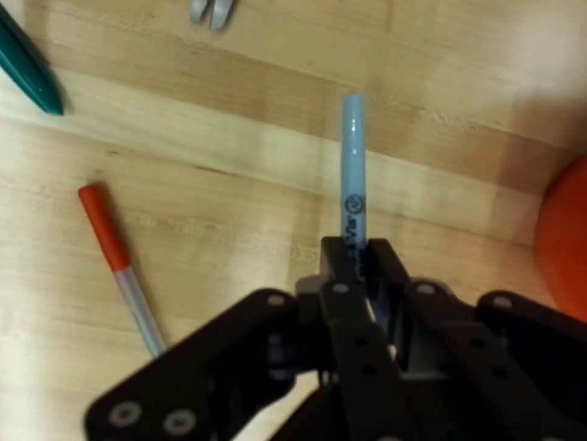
Is the red bowl at (583, 226) set back farther from the camera than the surface at (357, 219)? Yes.
Is the surface at (244, 111) more distant from the camera than 8 cm? Yes.
Please report the distance between the lens and the red marker at (107, 229). 20.6 cm.
Say how far the red marker at (107, 229) is from the red bowl at (583, 226). 21.7 cm.
How far from the camera would you say the surface at (362, 183) is? 17.0 cm.
